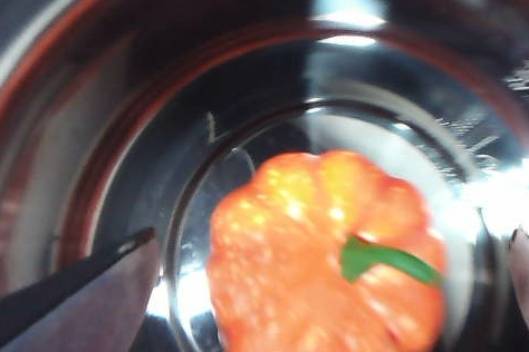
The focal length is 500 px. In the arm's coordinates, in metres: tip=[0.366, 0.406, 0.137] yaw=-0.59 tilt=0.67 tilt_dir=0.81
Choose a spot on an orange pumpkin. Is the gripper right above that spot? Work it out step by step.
Orange pumpkin: at (306, 302)
Spot straight below the gripper: (331, 243)
Gap right in the image: about -0.010 m
Gap up in the image: about -0.016 m
Image right, in the arm's axes = (cos(yaw), sin(yaw)) = (cos(-0.59), sin(-0.59)) = (0.831, -0.556)
Image up, in the arm's axes = (-sin(yaw), cos(yaw)) = (0.556, 0.831)
Move = gap right * image right + gap up * image up = -0.010 * (0.831, -0.556) + (-0.016) * (0.556, 0.831) = (-0.017, -0.008) m
Target = tip + move = (0.366, 0.406) + (-0.017, -0.008) = (0.349, 0.398) m
Length of the move = sqrt((-0.017)^2 + (-0.008)^2) = 0.019 m
Lined up (within 0.02 m)? 0.019 < 0.02, so yes
